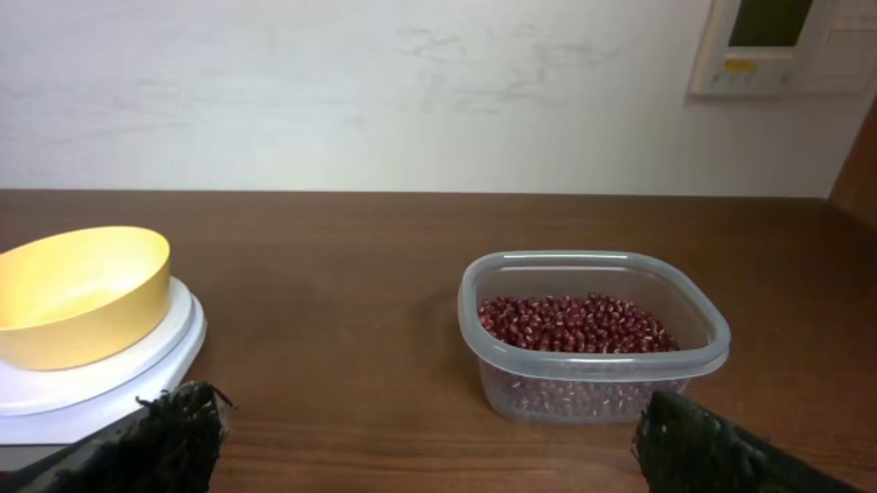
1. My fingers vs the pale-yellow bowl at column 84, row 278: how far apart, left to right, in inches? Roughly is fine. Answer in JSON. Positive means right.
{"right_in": -11}
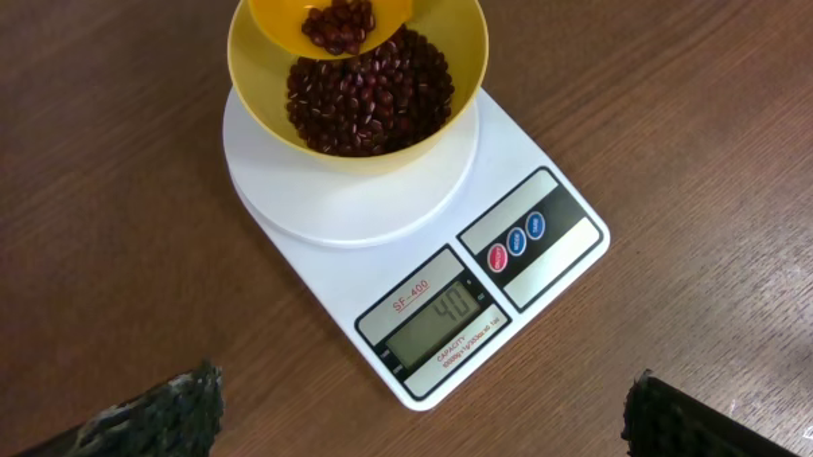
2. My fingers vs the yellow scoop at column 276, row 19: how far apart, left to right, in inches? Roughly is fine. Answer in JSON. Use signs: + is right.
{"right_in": -3}
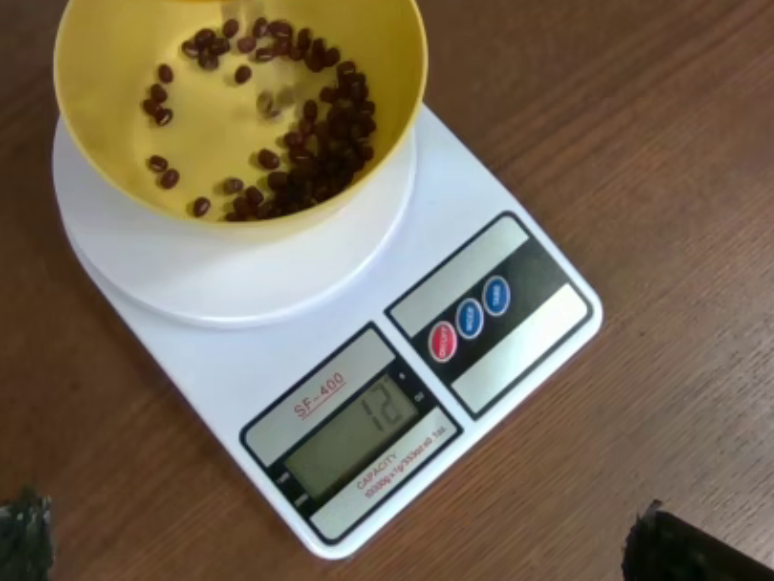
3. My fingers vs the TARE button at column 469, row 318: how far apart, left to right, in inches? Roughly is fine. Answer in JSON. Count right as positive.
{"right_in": 2}
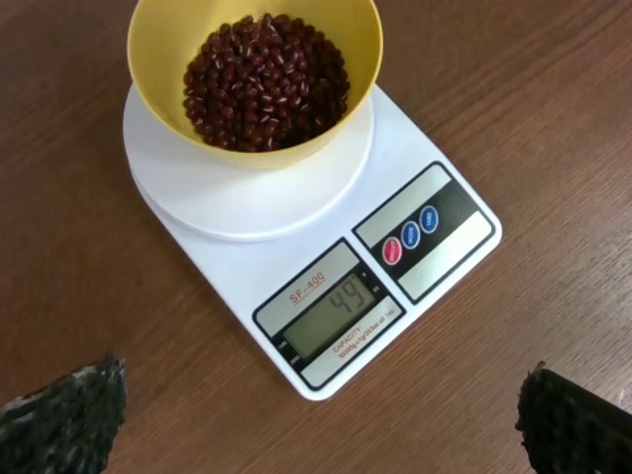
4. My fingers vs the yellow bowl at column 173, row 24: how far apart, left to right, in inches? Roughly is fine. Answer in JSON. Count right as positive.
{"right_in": -3}
